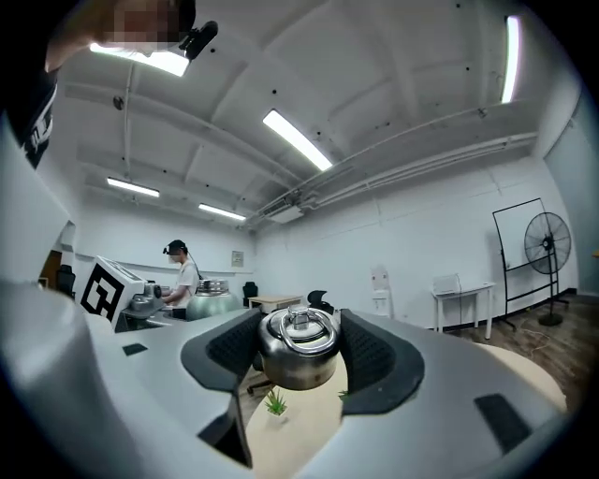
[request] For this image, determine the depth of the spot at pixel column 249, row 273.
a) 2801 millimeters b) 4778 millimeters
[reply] b
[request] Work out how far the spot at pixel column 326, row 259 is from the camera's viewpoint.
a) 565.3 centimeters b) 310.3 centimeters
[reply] b
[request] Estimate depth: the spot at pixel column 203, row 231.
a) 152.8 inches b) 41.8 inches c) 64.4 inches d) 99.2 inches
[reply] a
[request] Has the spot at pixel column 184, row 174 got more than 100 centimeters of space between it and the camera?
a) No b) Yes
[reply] b
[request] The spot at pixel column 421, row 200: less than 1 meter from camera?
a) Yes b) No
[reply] b
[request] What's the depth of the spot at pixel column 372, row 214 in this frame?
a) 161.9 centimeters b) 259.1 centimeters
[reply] b
